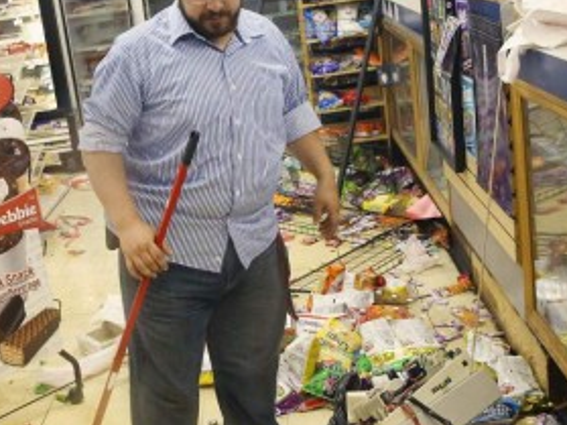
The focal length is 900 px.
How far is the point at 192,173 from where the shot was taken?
8.13ft

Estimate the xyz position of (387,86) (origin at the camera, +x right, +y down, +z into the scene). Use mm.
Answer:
(764, -943, 6840)

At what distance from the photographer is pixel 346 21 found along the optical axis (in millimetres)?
6765

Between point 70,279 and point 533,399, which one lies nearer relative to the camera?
point 533,399

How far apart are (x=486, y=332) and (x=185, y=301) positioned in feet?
6.21

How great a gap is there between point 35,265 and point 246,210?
60.8 inches

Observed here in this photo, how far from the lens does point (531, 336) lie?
346 cm

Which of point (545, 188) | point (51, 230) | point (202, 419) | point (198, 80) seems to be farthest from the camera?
point (51, 230)

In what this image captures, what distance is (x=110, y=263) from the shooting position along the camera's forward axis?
5774 millimetres

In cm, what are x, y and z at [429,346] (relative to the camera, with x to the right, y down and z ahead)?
(61, 56, 388)

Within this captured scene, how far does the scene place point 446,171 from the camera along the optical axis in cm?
468

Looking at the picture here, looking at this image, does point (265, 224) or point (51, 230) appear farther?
point (51, 230)

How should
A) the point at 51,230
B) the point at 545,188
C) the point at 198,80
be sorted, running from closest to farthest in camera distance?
the point at 198,80
the point at 545,188
the point at 51,230

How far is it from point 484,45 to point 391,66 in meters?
3.02

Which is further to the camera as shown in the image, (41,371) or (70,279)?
(70,279)

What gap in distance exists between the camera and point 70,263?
5858 millimetres

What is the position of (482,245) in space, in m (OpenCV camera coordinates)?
(0.85, 0.14, 4.01)

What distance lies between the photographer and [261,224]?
104 inches

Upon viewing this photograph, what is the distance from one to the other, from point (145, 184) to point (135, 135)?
14 cm

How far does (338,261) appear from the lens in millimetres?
5215

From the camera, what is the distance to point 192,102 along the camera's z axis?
95.6 inches

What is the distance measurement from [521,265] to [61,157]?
603cm

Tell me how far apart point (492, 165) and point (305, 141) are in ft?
3.39
